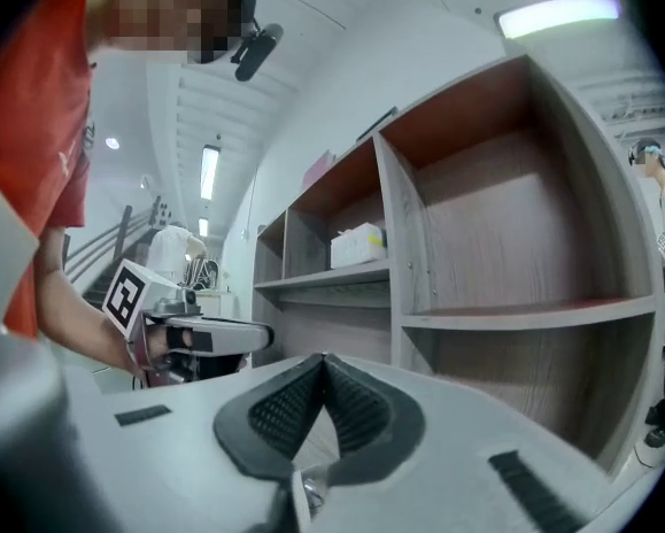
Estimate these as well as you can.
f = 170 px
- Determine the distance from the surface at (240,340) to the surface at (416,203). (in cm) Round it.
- Roughly 31 cm in a straight line.
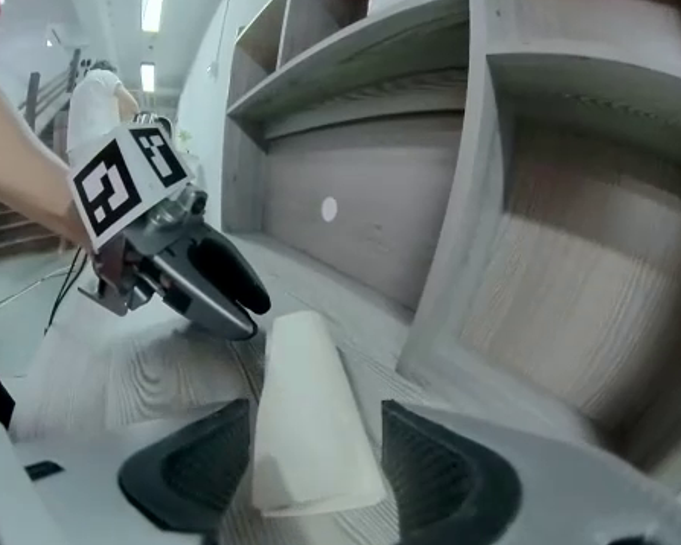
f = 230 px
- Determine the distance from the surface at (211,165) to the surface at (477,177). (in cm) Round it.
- Roughly 162 cm in a straight line.
